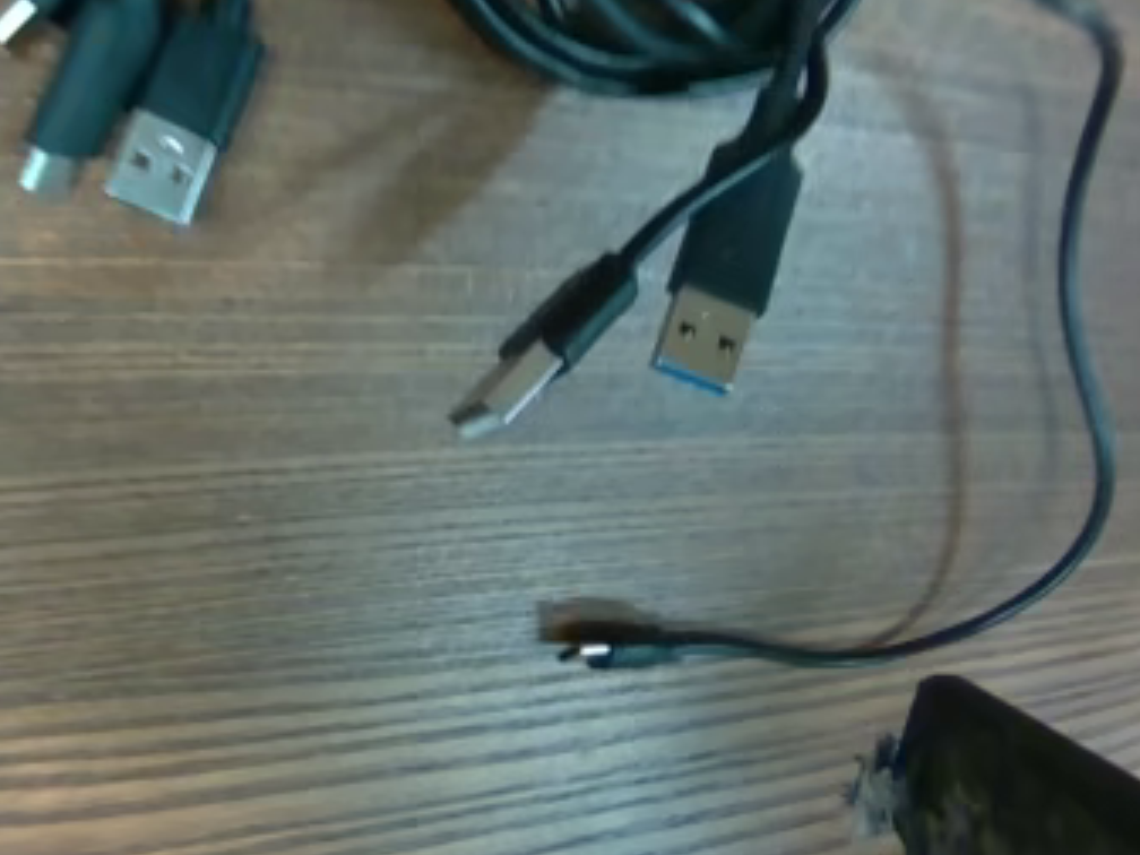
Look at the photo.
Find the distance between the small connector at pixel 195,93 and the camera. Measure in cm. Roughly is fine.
Around 15 cm.
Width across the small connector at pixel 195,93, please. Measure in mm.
It measures about 14 mm.
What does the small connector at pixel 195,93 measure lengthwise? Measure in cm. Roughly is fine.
Best guess, 3 cm.
